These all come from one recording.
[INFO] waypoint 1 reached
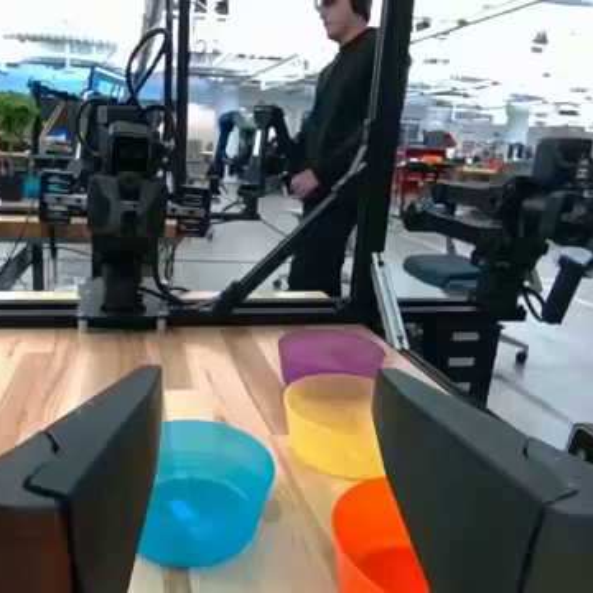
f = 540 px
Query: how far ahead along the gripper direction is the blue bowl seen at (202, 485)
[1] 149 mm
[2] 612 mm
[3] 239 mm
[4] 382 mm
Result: 3
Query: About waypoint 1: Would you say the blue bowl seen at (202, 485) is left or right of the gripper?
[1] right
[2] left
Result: 2
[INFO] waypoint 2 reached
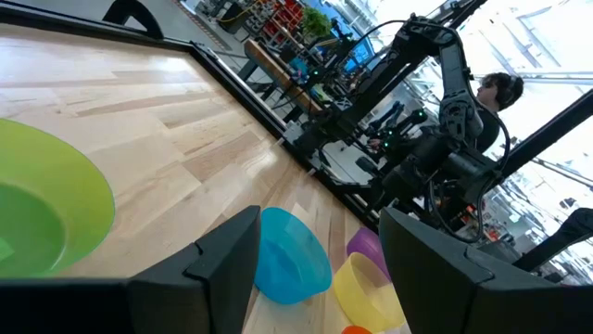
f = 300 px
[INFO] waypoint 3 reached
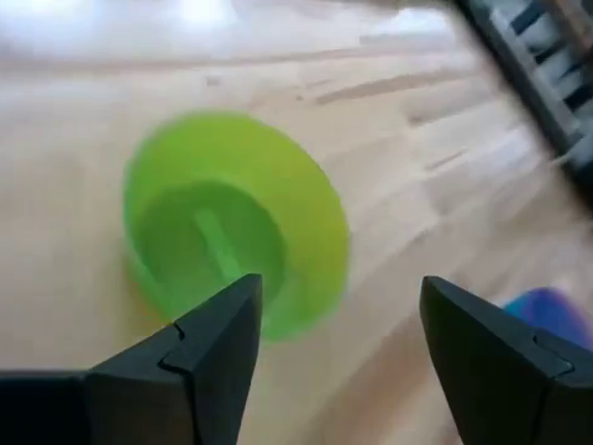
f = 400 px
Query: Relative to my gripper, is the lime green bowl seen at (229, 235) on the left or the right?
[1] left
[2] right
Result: 1
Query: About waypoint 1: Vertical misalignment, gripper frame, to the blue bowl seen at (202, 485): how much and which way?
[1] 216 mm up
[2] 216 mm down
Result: 2
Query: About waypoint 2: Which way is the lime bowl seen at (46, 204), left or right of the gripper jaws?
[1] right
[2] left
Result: 2
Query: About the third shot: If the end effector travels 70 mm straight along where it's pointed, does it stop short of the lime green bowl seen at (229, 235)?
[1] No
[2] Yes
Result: 2
